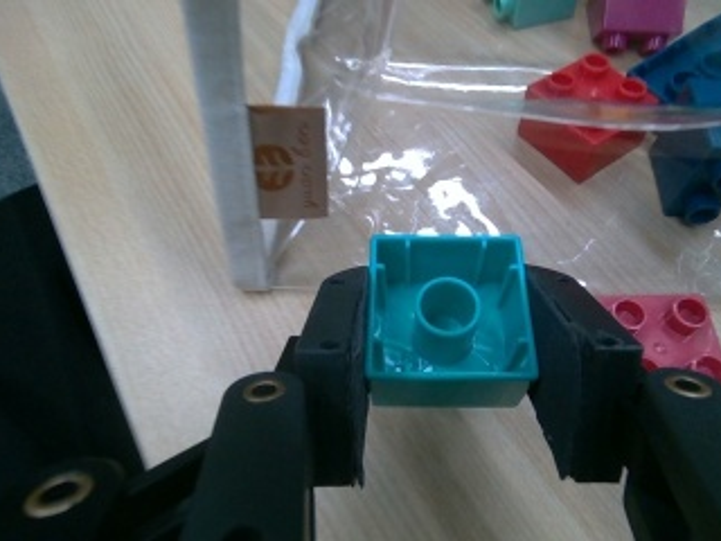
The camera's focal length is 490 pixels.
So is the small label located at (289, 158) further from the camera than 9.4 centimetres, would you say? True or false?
True
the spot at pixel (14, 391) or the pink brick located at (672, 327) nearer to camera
The pink brick located at (672, 327)
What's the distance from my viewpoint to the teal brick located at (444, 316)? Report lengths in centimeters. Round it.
Approx. 10 centimetres
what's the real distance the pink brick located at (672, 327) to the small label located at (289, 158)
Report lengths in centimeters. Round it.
Approx. 11 centimetres
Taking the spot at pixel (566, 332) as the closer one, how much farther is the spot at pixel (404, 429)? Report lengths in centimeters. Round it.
Approx. 5 centimetres
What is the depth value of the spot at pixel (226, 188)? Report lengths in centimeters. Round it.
Approx. 13 centimetres
